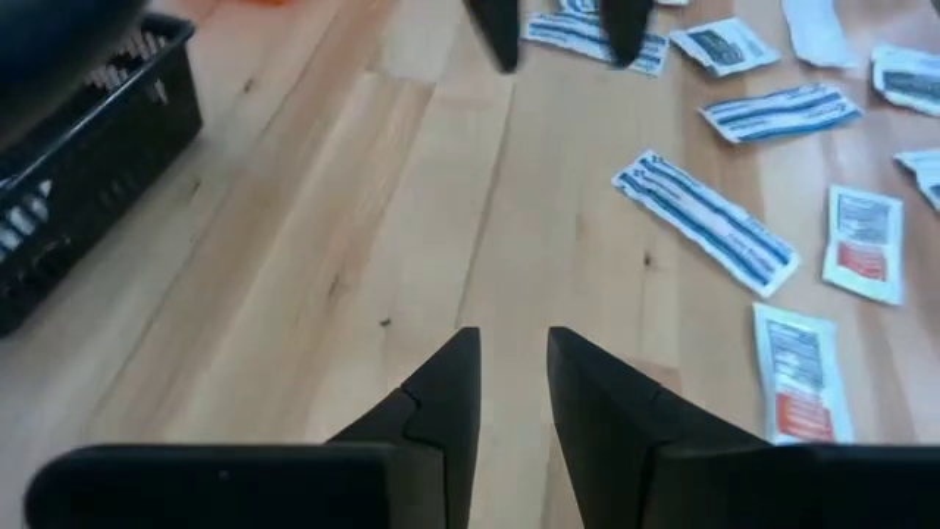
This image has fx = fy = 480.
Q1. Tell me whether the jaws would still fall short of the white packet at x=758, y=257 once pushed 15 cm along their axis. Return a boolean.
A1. False

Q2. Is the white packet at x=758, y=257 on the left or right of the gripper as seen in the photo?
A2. Right

